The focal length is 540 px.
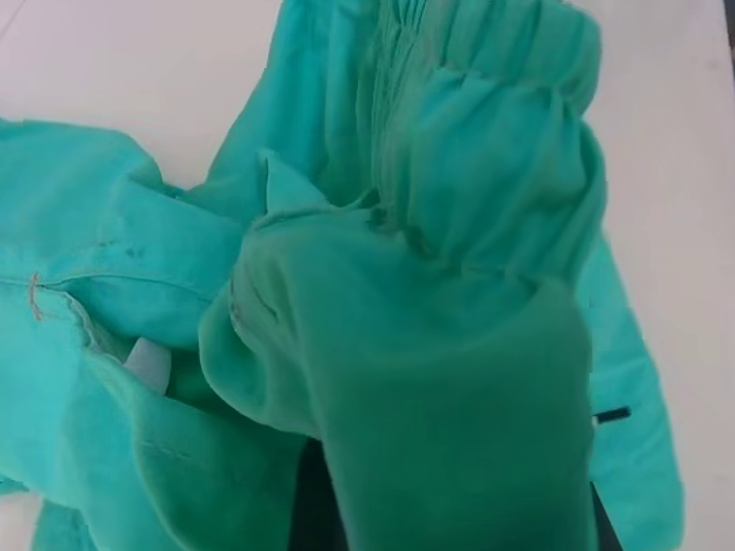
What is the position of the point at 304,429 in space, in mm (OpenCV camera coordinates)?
(-9, 21, 74)

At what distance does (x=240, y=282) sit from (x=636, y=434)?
0.422 ft

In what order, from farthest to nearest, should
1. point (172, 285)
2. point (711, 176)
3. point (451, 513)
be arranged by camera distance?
point (711, 176) → point (172, 285) → point (451, 513)

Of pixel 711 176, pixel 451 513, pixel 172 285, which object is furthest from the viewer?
pixel 711 176

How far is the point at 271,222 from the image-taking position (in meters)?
0.08

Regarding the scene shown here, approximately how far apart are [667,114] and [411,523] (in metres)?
0.26

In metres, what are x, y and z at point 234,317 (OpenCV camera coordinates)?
(-0.019, 0.006, 0.077)

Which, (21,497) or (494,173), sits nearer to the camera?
(494,173)

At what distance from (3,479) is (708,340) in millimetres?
264

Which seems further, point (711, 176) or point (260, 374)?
point (711, 176)

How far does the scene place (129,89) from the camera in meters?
0.27

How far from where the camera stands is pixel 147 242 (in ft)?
0.49

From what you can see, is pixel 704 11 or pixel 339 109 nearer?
pixel 339 109

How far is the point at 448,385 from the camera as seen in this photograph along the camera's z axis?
6.5 centimetres

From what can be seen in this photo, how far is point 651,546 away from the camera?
164 millimetres

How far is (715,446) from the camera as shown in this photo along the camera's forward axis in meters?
0.19

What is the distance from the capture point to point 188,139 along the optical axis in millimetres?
254

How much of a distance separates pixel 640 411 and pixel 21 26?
0.34m

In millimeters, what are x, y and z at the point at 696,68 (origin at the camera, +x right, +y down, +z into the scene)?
(167, -105, 270)

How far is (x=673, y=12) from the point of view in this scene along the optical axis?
287 mm

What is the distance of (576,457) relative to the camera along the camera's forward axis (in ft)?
0.20

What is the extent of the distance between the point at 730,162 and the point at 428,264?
0.24m

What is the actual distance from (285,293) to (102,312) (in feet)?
0.34
